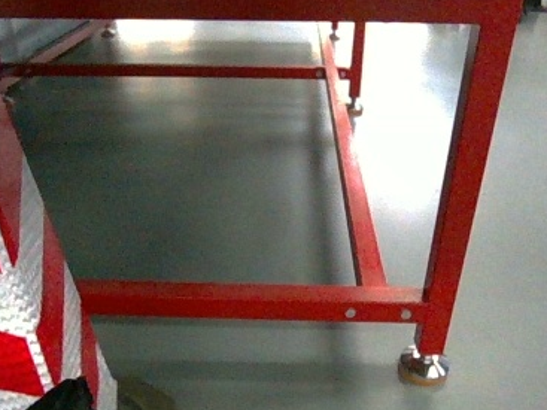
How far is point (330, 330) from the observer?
99.1cm

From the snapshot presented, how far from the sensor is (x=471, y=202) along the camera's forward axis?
2.507ft

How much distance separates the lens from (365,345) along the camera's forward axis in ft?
3.139

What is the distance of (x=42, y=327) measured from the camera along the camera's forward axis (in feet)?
1.750

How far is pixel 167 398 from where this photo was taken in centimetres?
81.5

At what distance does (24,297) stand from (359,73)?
1.731 metres

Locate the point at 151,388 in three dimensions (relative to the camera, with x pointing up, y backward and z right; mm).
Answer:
(-260, -823, -173)

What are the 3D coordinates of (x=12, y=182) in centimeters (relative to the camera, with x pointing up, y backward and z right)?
(1.9, -52.5, -22.9)

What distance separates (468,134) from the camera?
717 mm

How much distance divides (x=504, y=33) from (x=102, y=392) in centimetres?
59.7

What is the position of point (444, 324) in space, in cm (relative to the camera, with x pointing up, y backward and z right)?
(-17.5, -86.1, 25.0)

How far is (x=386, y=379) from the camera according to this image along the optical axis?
2.905 feet

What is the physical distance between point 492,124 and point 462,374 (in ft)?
1.318

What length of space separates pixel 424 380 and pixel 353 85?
1410 millimetres

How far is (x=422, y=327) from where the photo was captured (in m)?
0.862

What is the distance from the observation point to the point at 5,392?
1.701 ft
